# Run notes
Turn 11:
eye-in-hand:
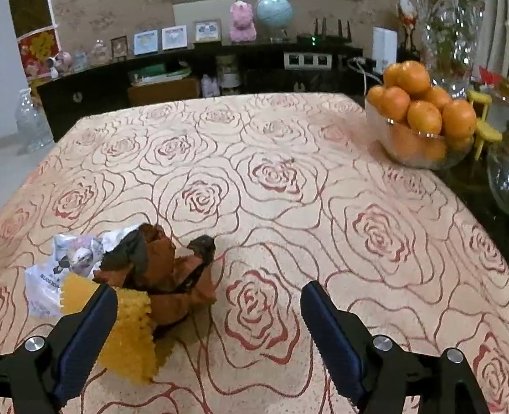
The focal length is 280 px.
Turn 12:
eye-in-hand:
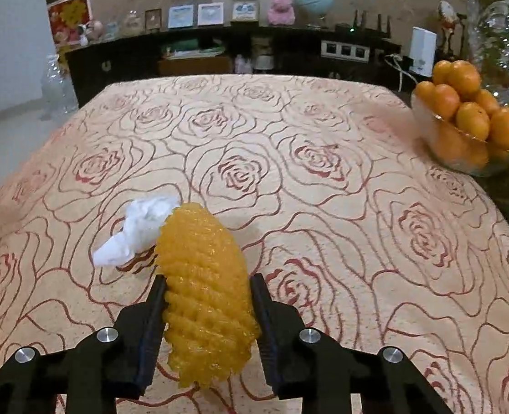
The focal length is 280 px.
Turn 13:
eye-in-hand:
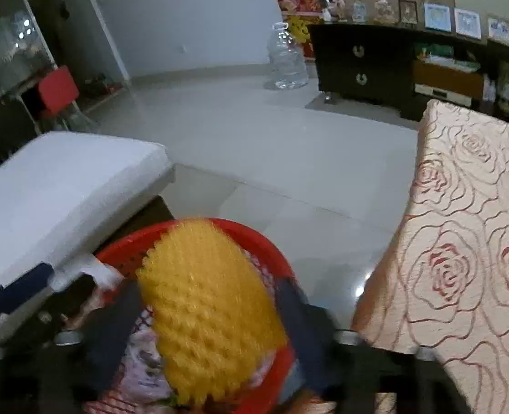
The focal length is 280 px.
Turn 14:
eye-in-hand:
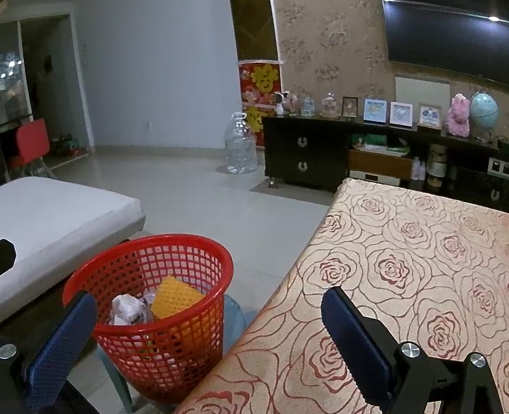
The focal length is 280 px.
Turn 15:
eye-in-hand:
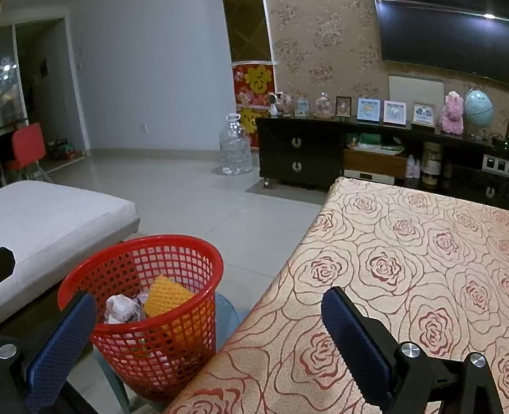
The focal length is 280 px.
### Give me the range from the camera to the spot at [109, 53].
2446 millimeters

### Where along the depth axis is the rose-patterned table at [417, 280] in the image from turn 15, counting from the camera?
361 millimeters

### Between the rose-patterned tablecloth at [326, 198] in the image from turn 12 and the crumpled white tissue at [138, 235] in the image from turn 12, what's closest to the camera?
the crumpled white tissue

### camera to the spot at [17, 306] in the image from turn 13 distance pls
136 millimeters

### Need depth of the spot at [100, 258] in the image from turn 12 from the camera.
175 millimeters

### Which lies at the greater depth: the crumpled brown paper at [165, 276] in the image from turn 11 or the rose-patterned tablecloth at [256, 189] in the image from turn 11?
the rose-patterned tablecloth

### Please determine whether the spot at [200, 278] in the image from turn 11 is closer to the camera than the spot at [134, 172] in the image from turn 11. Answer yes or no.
yes

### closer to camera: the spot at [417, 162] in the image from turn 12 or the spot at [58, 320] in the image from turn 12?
the spot at [58, 320] in the image from turn 12

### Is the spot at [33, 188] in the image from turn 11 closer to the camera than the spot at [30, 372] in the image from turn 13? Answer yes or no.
no

